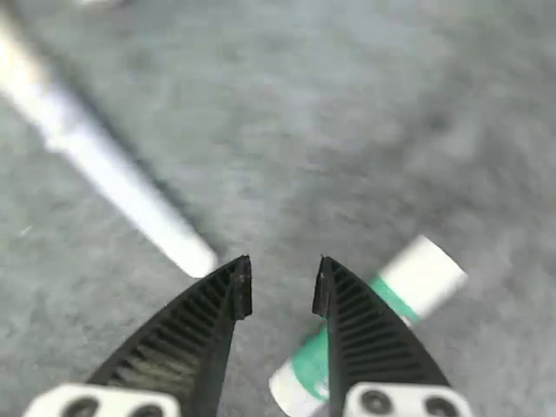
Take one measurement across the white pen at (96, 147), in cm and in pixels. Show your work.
Physical span: about 1.8 cm
Edges: (74, 167), (111, 135)
Apparent span = sqrt((111 - 74)^2 + (167 - 135)^2) = 49 px
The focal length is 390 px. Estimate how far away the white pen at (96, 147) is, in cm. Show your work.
Depth = focal length * physical span / apparent span = 390 * 1.8 / 49 = 14.3 cm
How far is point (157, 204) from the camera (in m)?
0.14
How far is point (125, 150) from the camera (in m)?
0.14
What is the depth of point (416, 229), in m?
0.15
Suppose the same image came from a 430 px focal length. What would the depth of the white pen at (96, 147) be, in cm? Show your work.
Depth = focal length * physical span / apparent span = 430 * 1.8 / 49 = 15.8 cm
